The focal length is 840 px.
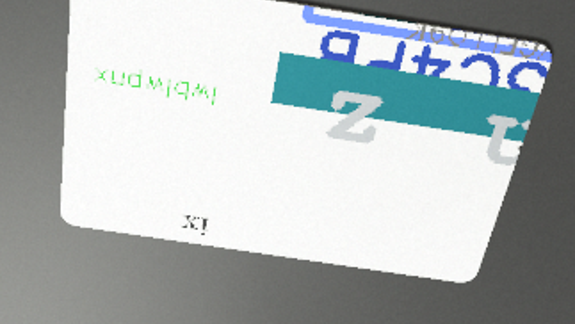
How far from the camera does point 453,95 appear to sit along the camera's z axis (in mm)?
154

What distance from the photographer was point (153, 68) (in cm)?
15.2

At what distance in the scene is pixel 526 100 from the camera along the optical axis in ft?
0.507

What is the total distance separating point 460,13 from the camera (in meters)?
0.147

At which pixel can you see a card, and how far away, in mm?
(291, 127), 158 mm

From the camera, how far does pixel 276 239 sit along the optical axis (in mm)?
171

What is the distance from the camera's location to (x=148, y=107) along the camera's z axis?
0.156 metres

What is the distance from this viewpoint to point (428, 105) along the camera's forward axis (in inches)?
6.12
